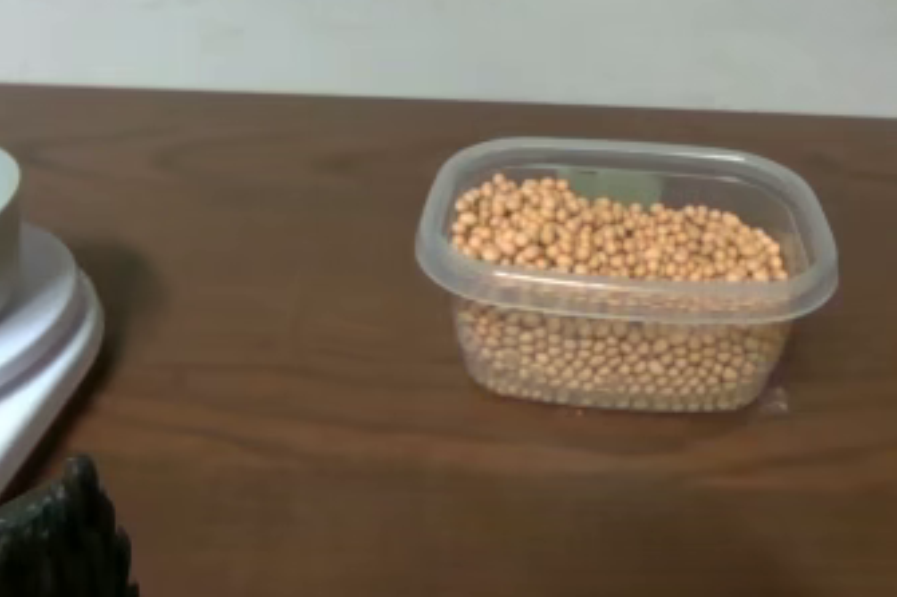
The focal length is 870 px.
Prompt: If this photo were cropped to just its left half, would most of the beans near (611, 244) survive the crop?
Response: no

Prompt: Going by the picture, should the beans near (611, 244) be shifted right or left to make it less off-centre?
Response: left

